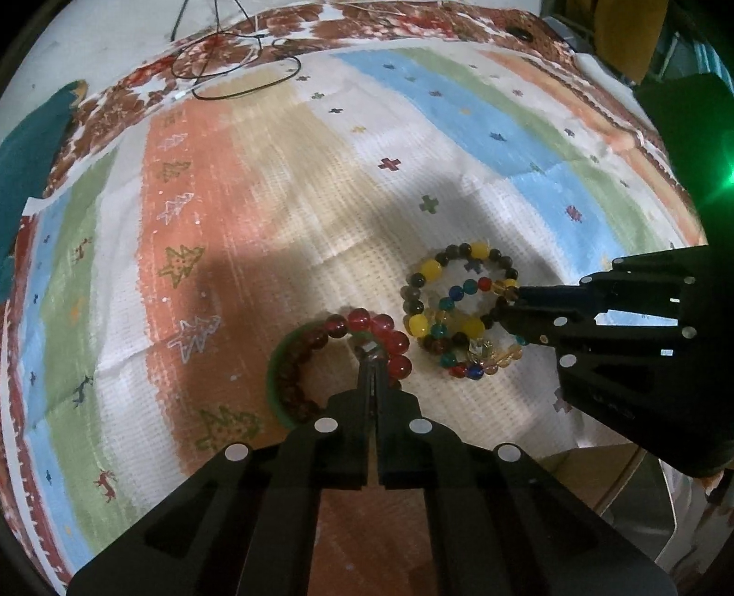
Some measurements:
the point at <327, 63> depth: 33.6 cm
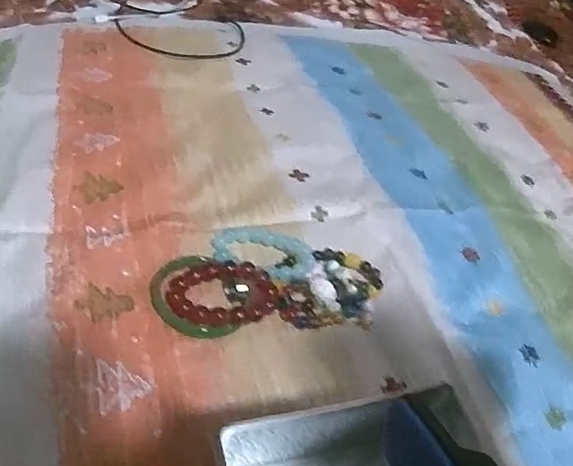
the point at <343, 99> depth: 62.6 cm
